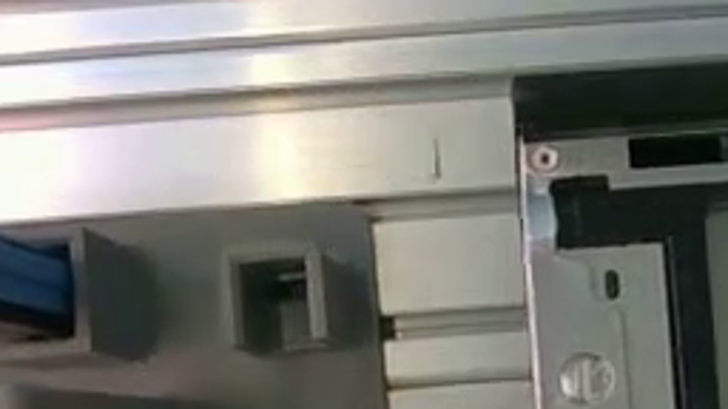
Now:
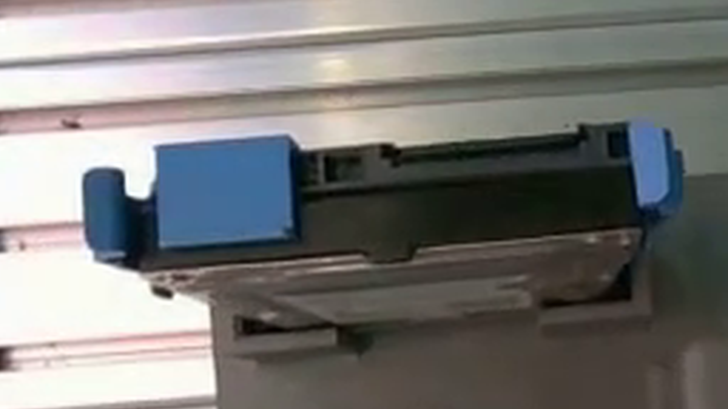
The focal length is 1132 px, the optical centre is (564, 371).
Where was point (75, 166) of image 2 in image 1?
out of view
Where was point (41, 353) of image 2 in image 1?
out of view
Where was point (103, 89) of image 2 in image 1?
out of view
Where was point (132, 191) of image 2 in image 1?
out of view
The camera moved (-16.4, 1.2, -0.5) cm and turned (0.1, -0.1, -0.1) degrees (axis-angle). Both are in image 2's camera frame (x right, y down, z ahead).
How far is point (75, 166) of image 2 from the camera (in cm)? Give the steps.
In image 1: out of view, so can't triangulate
Depth by eye ≈ 37.9 cm
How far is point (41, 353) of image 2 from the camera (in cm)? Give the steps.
In image 1: out of view, so can't triangulate
Depth by eye ≈ 38.0 cm
